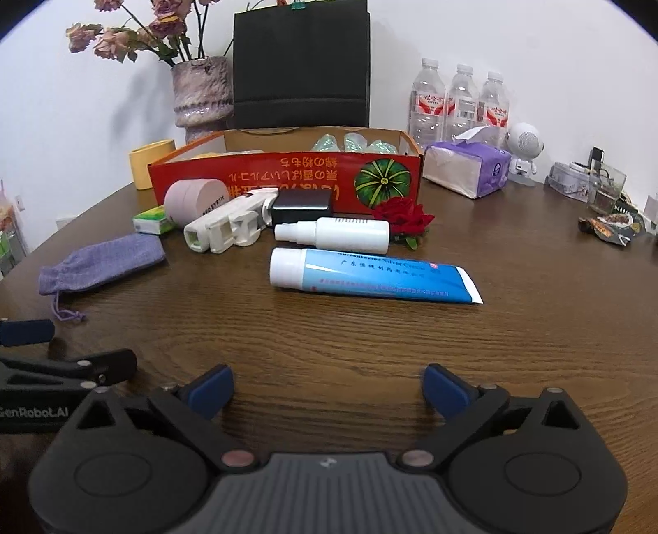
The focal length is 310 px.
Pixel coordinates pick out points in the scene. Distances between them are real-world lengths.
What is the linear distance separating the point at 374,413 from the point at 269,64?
56.2 centimetres

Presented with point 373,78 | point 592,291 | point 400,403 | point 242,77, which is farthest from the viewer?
point 373,78

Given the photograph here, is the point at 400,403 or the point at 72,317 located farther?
the point at 72,317

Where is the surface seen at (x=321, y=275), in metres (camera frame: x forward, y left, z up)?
(0.197, 0.005, 0.014)

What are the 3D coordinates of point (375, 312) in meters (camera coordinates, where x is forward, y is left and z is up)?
(0.198, -0.030, -0.011)

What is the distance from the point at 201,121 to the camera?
0.494 m

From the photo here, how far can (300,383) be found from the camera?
0.505 ft

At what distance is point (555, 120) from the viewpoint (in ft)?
1.484

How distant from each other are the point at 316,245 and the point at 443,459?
21.1 centimetres

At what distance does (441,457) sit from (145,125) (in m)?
0.909

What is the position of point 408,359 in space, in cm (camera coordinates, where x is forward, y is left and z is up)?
(16.6, -4.4, -3.6)

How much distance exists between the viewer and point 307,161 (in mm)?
289

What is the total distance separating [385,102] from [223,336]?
1.897 feet

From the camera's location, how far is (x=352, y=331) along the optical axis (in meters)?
0.184

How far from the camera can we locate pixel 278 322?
0.625 ft

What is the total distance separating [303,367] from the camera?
163mm

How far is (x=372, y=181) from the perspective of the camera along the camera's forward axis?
0.295 m

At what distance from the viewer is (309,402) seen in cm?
14.5

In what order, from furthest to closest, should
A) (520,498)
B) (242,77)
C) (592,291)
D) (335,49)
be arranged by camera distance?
(242,77) → (335,49) → (592,291) → (520,498)

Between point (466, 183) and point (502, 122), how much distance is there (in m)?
0.242

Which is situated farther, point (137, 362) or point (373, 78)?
point (373, 78)

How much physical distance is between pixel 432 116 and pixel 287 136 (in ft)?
0.900

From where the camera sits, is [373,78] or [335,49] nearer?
[335,49]
